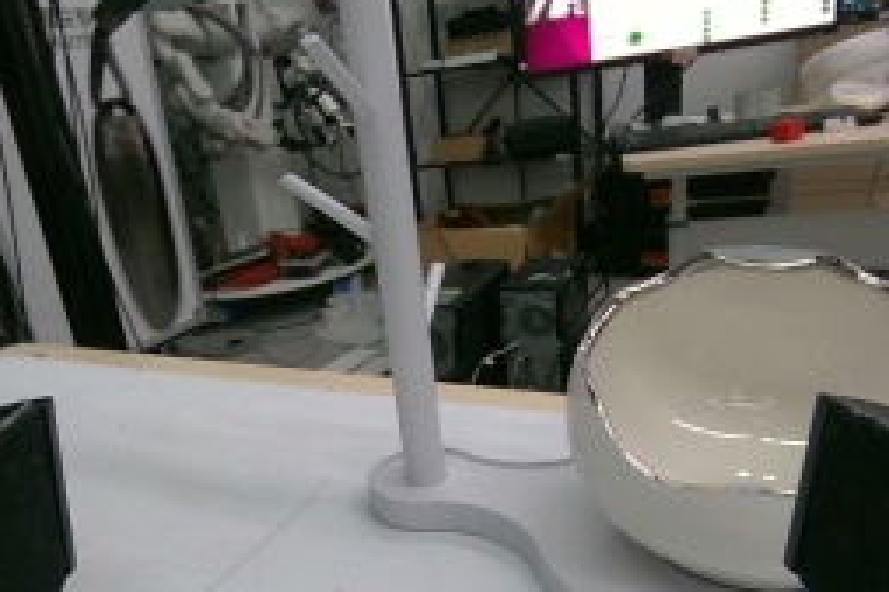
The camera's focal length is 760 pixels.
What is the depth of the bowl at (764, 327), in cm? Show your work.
Physical span ~ 13.1 cm
Opposite edges: (619, 528), (869, 278)
Apparent span = sqrt((869 - 619)**2 + (528 - 278)**2) = 354 px
Depth = focal length * physical span / apparent span = 760 * 13.1 / 354 = 28.1 cm
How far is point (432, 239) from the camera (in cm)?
290.3
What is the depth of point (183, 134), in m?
3.011
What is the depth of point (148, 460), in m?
0.480
